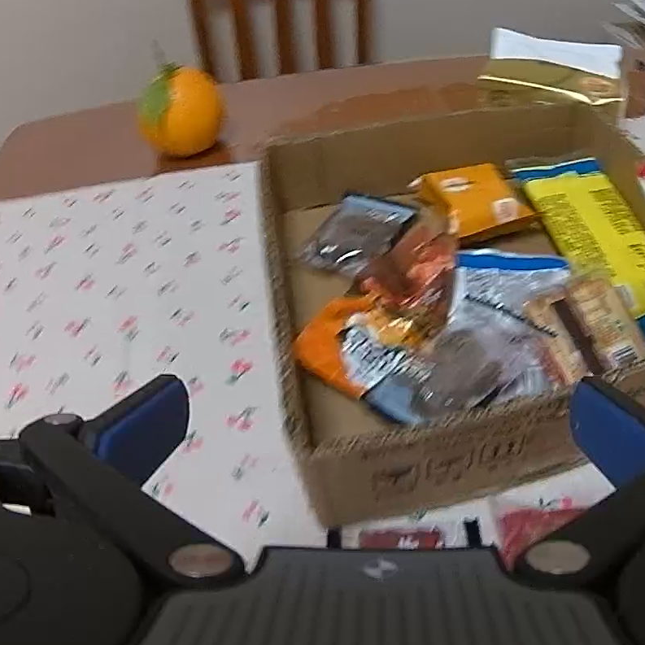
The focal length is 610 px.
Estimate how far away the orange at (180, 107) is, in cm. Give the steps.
Real span ~ 8.0 cm
Edges: (169, 155), (191, 68)
Apparent span = sqrt((191 - 169)**2 + (155 - 68)**2) = 90 px
Distance from the camera = focal length * real span / apparent span = 610 * 8.0 / 90 = 54.2 cm
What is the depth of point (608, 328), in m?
0.307
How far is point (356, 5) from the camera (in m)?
1.175
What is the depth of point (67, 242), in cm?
43.8
